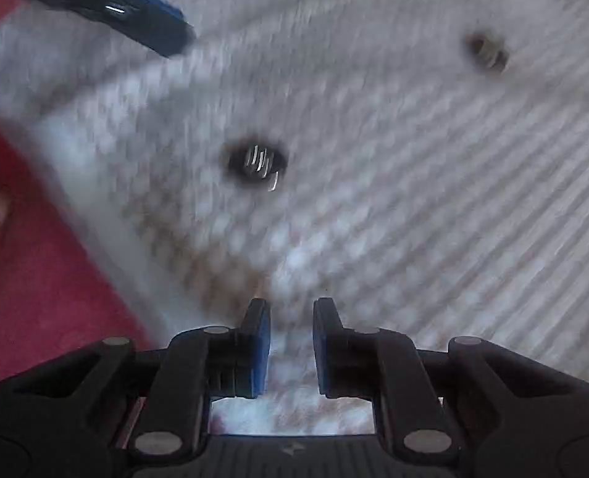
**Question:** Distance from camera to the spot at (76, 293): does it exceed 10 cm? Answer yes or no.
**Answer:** Yes

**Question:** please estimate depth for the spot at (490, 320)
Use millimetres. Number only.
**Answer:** 175

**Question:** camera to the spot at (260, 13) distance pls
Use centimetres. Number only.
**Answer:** 26.8

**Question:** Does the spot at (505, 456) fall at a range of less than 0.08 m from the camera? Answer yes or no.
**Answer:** Yes

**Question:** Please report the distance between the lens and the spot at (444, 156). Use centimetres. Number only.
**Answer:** 21.9

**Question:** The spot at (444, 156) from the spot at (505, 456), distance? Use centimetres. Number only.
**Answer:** 18.7

